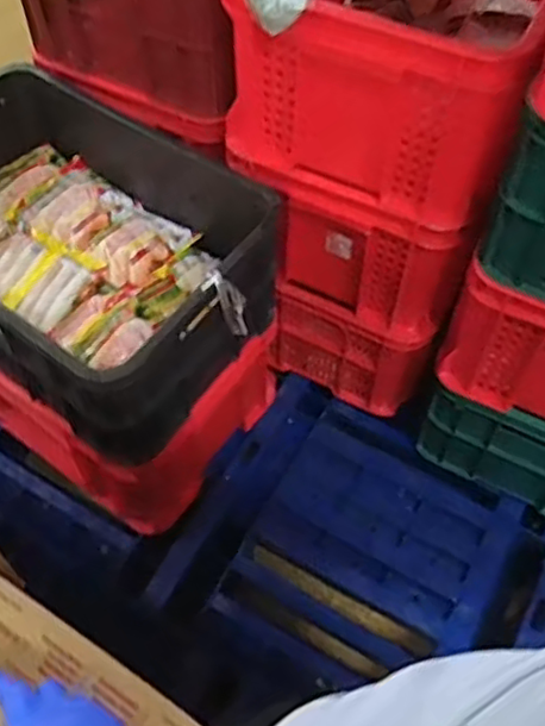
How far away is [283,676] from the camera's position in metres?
1.142

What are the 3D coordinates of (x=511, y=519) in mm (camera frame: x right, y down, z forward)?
(385, 251, 1252)

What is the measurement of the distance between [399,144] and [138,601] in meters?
0.767

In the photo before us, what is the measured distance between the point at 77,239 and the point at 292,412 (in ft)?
1.632

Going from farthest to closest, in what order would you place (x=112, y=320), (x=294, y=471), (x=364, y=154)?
(x=294, y=471) → (x=112, y=320) → (x=364, y=154)

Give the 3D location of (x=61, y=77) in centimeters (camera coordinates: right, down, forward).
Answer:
(-31.8, -42.8, 109.5)

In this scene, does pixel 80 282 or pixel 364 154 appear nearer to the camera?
pixel 364 154

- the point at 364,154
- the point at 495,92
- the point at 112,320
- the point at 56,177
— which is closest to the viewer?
the point at 495,92

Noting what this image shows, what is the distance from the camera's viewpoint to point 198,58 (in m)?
0.950

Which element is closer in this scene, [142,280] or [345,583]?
[142,280]

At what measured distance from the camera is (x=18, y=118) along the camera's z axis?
1.178 metres

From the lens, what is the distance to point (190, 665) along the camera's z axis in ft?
3.754

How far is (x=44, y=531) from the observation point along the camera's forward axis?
121.8 centimetres

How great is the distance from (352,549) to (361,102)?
705 millimetres

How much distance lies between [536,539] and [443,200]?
63.4 centimetres

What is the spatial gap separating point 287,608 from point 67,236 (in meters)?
0.666

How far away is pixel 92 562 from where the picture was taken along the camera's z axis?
119.2 cm

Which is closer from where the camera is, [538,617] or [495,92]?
[495,92]

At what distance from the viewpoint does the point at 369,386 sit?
1275mm

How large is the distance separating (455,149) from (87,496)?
824mm

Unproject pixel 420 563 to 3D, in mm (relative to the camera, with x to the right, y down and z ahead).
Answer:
(233, 315, 1222)

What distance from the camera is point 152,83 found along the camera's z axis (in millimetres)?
1026

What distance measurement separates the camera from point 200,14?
888mm
